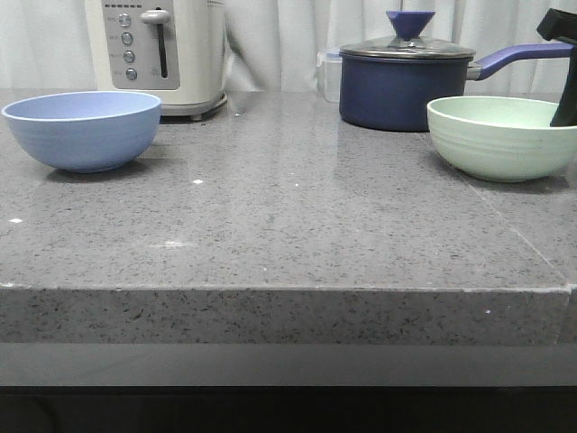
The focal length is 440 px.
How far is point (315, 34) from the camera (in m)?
0.835
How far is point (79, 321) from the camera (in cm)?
25.2
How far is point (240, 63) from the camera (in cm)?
87.9
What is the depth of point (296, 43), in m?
0.788
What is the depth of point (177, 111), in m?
0.571
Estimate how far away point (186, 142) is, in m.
0.586
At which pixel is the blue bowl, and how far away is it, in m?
(70, 131), 0.356 m
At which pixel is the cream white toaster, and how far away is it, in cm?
(172, 51), 54.3 cm
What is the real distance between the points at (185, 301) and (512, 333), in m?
0.186
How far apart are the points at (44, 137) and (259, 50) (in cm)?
55.9
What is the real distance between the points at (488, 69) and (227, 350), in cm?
50.0
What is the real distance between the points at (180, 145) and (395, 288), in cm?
41.8
